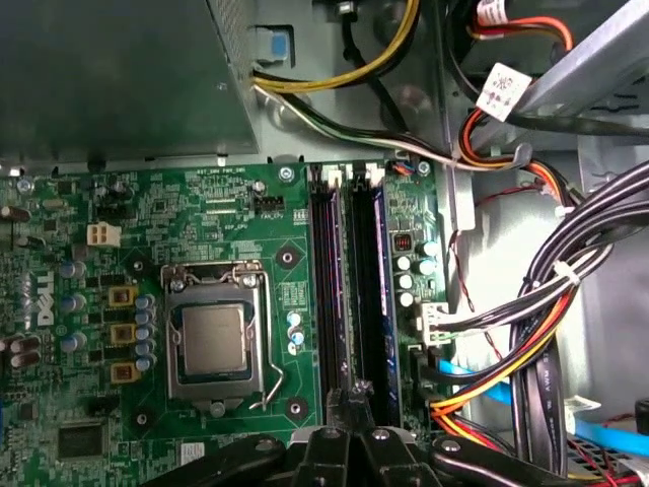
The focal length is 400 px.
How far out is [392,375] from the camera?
190mm

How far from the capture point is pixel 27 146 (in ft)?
0.617

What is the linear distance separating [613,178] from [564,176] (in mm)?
37

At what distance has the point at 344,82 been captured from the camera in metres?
0.183

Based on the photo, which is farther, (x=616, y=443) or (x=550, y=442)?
(x=616, y=443)

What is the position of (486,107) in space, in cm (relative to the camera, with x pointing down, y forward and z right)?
(-5.5, 15.4, 6.3)

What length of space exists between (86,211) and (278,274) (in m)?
0.103

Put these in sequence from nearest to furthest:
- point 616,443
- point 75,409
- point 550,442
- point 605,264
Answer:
1. point 550,442
2. point 616,443
3. point 75,409
4. point 605,264

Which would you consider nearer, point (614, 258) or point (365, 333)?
point (365, 333)

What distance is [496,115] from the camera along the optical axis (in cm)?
15.4

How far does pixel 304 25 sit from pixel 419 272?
0.154 m

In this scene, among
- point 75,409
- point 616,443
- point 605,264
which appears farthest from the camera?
point 605,264

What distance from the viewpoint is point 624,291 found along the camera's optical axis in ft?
0.767

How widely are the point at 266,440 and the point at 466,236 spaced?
169 mm

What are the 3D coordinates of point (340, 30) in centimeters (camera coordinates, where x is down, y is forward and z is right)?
(-12.6, 23.0, 1.0)

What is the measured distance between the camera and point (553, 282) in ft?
0.517

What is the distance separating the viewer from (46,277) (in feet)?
0.656

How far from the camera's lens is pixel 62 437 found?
19.2cm

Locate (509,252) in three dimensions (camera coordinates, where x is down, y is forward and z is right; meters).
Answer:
(0.002, 0.228, 0.106)

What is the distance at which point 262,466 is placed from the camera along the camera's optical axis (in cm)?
8.9

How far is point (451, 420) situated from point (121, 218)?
0.185 metres

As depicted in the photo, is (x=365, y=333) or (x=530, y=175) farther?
(x=530, y=175)

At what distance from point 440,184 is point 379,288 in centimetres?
7.0
